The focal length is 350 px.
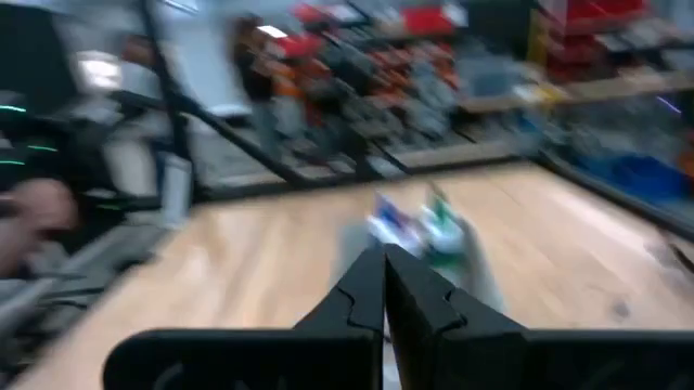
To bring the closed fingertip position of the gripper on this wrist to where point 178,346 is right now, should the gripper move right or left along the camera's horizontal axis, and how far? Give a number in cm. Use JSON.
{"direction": "left", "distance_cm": 2.7}

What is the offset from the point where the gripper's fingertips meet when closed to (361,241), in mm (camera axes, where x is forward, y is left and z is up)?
(278, -3, -30)

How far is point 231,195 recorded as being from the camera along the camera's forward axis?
29.62 inches

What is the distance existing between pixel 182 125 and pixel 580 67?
14.307ft

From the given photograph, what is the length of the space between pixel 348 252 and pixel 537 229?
0.933ft

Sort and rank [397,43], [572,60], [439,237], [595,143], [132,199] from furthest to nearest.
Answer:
1. [572,60]
2. [595,143]
3. [397,43]
4. [132,199]
5. [439,237]

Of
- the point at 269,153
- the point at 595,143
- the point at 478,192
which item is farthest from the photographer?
the point at 595,143

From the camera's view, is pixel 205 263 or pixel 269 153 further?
pixel 269 153

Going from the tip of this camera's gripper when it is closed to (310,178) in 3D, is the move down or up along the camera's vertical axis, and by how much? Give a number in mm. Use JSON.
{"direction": "up", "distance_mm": 58}

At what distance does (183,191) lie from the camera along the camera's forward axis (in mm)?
690

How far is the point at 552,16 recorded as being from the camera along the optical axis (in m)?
3.674

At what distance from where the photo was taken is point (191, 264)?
1.659ft

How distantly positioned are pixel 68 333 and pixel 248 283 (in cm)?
20.0

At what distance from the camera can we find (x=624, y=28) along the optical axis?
3532mm

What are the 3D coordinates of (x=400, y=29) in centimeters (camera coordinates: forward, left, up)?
(204.3, -30.2, 97.7)

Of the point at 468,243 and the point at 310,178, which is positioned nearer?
the point at 468,243

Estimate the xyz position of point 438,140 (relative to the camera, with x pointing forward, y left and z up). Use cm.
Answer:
(222.8, -56.8, 36.0)

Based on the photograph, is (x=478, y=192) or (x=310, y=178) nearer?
(x=478, y=192)

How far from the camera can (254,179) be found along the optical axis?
81.1 centimetres

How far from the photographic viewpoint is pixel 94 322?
0.403 metres

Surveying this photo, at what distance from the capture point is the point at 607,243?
43.3 cm

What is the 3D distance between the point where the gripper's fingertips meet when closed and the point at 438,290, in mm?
39

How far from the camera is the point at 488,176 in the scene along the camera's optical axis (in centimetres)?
70.5

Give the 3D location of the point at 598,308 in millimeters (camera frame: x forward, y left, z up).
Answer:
(333, -238, -107)

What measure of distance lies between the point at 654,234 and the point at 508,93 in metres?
1.899

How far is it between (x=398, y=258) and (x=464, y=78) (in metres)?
2.292

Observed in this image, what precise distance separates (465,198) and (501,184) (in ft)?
0.307
